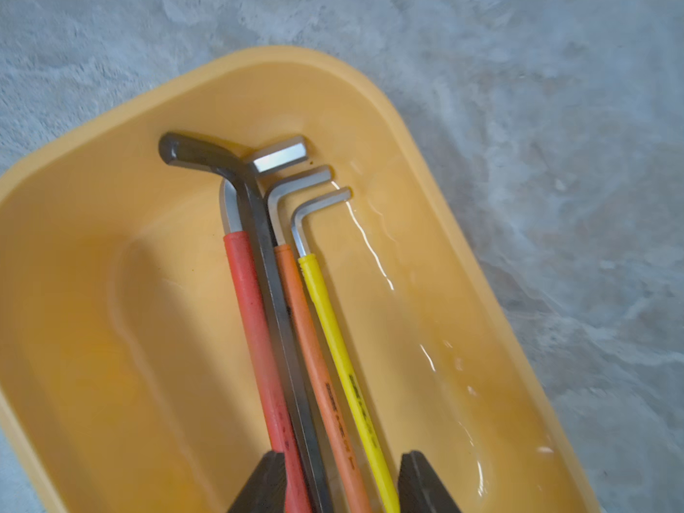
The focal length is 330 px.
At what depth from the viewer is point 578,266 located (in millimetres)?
201

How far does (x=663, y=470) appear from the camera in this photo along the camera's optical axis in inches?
7.59

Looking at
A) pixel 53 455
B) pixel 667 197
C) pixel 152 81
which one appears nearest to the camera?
pixel 53 455

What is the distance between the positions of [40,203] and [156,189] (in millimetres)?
44

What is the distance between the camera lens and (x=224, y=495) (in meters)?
0.17

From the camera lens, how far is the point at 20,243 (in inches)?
4.83

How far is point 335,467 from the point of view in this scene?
0.17 metres

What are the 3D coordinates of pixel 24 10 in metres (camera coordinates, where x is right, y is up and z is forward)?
(-0.172, 0.124, 0.185)

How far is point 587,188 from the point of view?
20.7cm

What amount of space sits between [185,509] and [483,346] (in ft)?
0.50

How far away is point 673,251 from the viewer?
0.21m

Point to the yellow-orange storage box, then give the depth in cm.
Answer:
(40, 172), 11.3 cm

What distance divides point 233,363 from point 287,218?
78 millimetres

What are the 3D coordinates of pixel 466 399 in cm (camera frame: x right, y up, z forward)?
(6.7, -7.2, 17.2)

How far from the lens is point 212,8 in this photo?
195mm

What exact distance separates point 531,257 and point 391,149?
0.12 meters

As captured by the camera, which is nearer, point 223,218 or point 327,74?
point 327,74

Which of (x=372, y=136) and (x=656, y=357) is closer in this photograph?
(x=372, y=136)
